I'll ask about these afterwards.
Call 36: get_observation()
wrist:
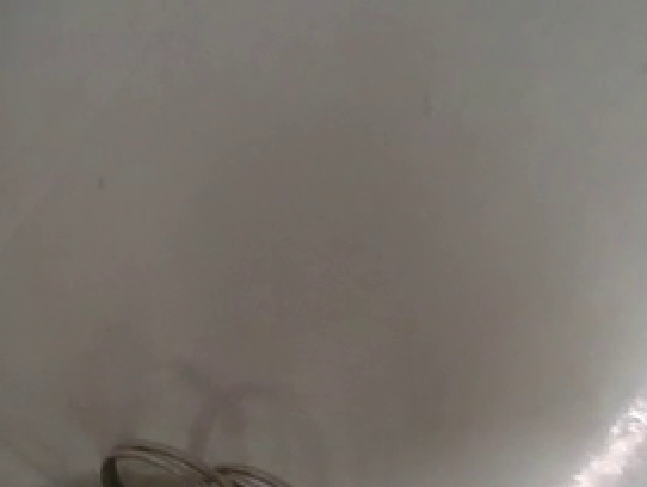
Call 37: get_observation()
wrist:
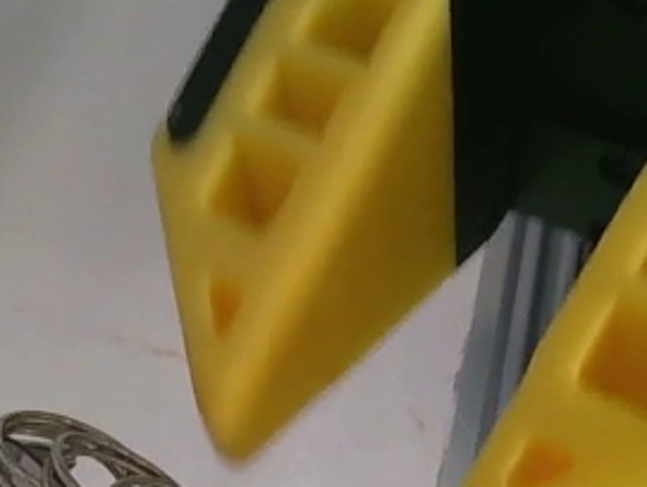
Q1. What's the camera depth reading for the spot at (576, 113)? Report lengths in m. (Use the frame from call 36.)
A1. 0.100 m.

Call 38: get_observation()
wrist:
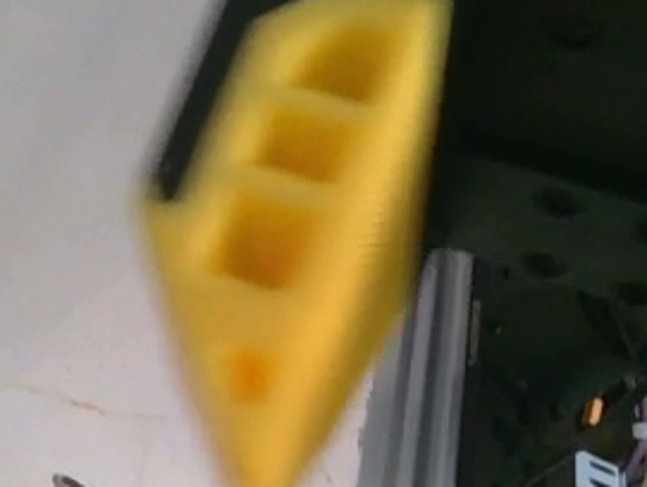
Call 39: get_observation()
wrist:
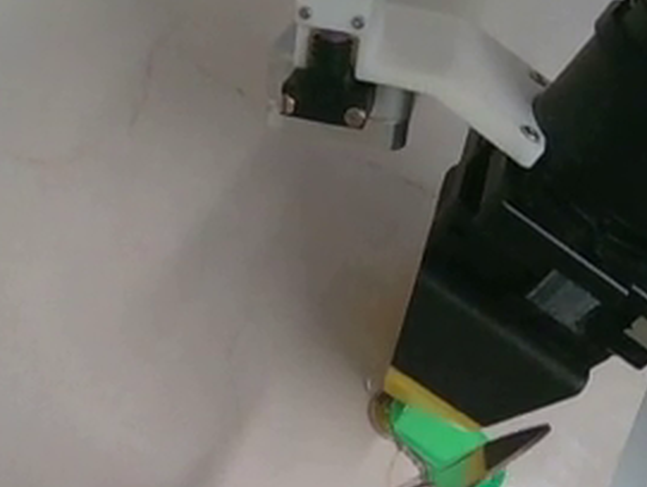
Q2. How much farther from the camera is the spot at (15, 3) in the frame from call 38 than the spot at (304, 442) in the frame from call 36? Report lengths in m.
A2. 0.302 m.

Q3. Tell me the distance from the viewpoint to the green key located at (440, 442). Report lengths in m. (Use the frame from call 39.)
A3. 0.316 m.

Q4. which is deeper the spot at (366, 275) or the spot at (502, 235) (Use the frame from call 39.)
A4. The spot at (366, 275).

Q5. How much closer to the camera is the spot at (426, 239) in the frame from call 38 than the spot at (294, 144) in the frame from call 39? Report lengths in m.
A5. 0.195 m.

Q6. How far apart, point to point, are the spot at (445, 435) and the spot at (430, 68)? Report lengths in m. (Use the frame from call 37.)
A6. 0.274 m.

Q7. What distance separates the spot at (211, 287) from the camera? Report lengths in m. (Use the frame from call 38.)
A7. 0.104 m.

